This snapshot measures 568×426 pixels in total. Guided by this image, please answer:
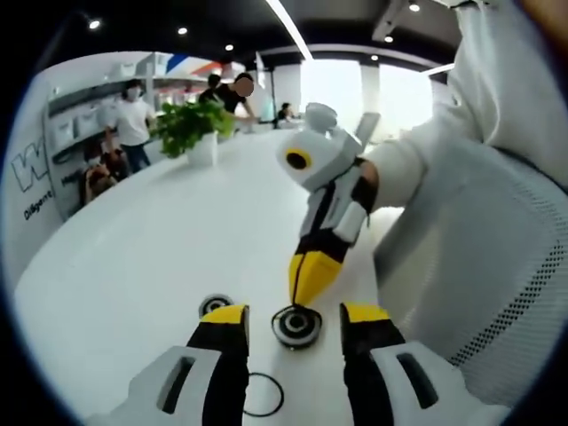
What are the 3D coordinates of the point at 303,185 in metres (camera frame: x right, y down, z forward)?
(0.014, -0.037, 0.211)

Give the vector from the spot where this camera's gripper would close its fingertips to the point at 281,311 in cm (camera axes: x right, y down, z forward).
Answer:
(-1.2, 3.4, 5.6)

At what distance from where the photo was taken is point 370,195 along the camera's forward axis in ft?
0.57

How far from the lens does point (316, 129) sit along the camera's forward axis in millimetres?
170

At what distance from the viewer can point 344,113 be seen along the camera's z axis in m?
4.19

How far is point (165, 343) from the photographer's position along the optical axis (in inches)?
5.18

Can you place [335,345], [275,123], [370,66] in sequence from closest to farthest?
[335,345], [275,123], [370,66]

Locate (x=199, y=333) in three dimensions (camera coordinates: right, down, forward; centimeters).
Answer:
(-4.3, 5.5, 7.0)

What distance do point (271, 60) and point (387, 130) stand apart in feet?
12.06

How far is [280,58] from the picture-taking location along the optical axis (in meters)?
3.69

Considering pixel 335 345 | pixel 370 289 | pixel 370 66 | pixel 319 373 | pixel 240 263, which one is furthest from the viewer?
pixel 370 66

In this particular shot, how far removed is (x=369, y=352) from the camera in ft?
0.17

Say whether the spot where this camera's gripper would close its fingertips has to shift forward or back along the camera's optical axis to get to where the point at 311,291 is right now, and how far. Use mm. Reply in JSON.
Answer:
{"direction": "forward", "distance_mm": 30}

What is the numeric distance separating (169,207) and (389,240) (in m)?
0.47

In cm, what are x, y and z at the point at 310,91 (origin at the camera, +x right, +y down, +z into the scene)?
(52.0, -328.7, 411.0)

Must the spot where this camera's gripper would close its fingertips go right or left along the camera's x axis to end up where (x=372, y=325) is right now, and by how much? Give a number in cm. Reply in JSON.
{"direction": "right", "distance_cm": 3.6}

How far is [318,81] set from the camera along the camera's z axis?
391.5 cm

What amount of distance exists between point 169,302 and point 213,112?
26.26 inches

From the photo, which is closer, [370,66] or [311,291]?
[311,291]

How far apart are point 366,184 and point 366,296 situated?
0.12m

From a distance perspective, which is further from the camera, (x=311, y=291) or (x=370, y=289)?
(x=370, y=289)

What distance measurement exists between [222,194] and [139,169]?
1.66 meters

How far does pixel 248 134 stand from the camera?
157.3 centimetres

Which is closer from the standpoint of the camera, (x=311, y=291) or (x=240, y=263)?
(x=311, y=291)

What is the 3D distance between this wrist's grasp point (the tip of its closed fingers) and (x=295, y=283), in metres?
0.04

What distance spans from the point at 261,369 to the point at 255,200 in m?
0.33

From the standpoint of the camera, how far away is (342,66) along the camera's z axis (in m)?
3.54
